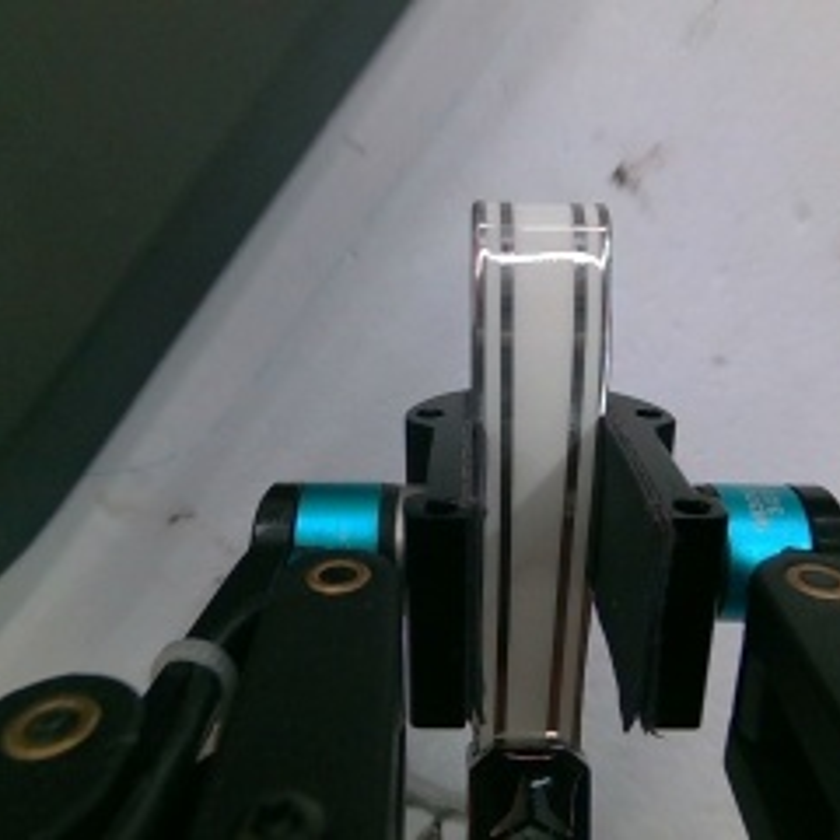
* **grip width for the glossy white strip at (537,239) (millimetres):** 13
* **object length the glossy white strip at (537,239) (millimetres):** 68
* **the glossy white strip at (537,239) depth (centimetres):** 9
